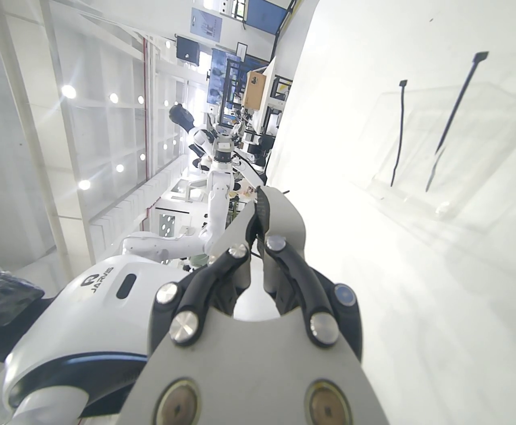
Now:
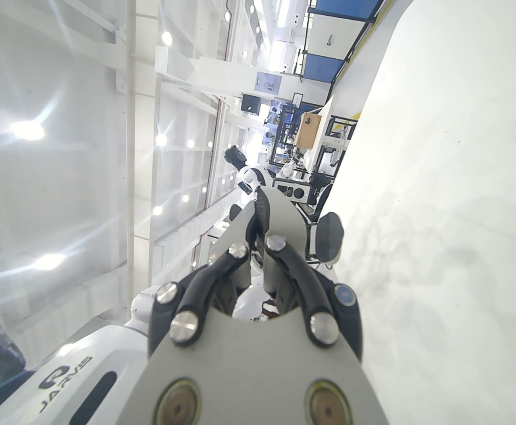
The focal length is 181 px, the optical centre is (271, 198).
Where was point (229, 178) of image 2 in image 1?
[172, 143]
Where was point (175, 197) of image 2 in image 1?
[106, 167]
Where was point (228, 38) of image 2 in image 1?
out of view
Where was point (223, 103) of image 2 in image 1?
[149, 45]
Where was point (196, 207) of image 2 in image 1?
[136, 178]
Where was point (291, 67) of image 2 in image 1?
[231, 5]
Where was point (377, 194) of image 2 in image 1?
[301, 141]
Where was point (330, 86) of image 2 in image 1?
[275, 39]
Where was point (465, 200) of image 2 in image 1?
[328, 137]
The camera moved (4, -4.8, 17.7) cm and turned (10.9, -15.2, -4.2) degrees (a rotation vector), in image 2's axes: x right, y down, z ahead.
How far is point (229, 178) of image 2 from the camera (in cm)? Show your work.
In image 1: (172, 143)
Lens distortion: small
With the camera's turn undone = (172, 143) rotated by (-10.9, 15.2, 4.2) degrees = (233, 178)
Shift in x = 233 − 229 = 4 px, too small to triangulate
Depth by eye ≈ 629.2 cm
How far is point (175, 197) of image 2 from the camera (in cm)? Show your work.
In image 1: (106, 167)
Lens distortion: small
With the camera's turn undone = (106, 167) rotated by (-10.9, 15.2, 4.2) degrees = (181, 196)
Shift in x = 181 − 175 = 6 px, too small to triangulate
Depth by eye ≈ 449.0 cm
